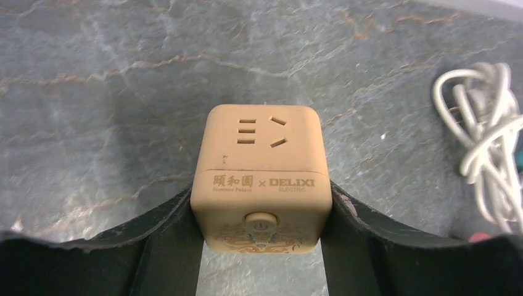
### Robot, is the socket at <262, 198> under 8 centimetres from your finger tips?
Yes

